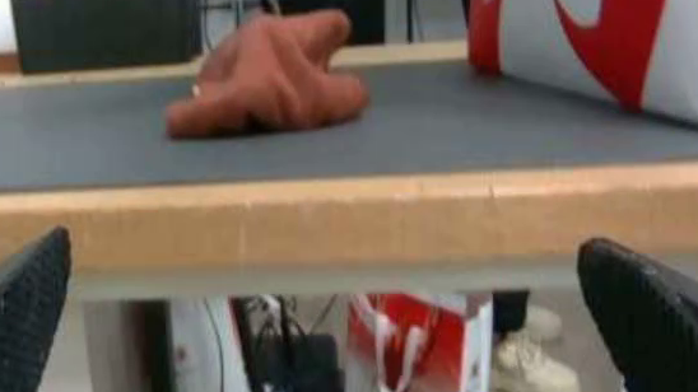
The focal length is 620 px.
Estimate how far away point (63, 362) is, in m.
1.038
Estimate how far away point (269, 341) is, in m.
1.699
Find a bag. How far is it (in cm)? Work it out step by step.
Position in the image: (418, 348)
Opposite edges: (345, 383), (488, 390)
Size in the image = √((488 − 345)² + (390 − 383)²) = 143 px
Actual size ≈ 31.8 cm
Depth = focal length × actual size / size in the image = 620 × 31.8 / 143 = 137.9 cm
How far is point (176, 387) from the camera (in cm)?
123.9
